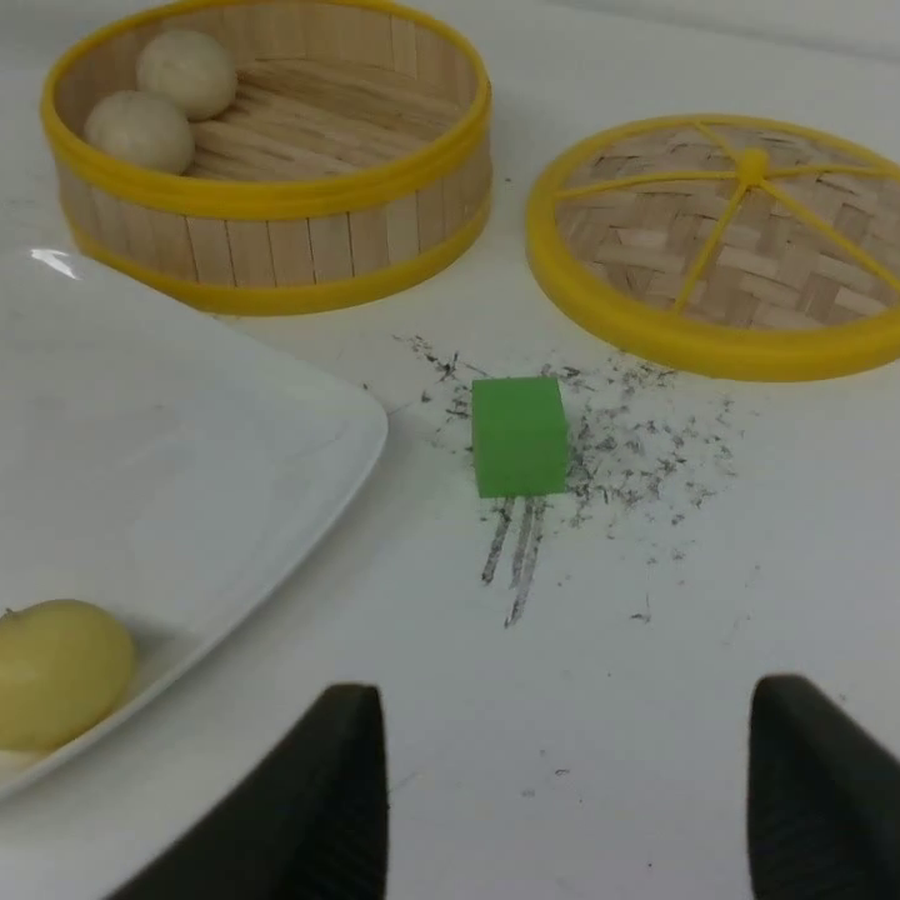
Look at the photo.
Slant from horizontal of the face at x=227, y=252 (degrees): 89
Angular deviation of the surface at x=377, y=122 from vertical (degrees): 89
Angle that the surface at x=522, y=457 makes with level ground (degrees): 84
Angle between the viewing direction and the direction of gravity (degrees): 47
